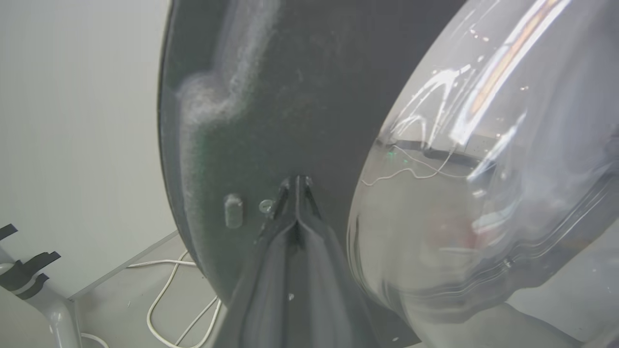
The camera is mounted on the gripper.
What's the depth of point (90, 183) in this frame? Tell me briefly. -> The estimated depth of point (90, 183) from the camera is 54 cm.
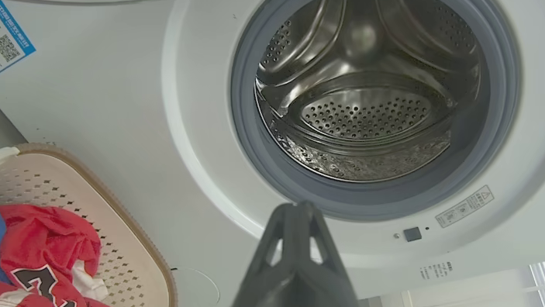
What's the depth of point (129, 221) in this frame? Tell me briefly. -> The estimated depth of point (129, 221) from the camera is 53 cm.
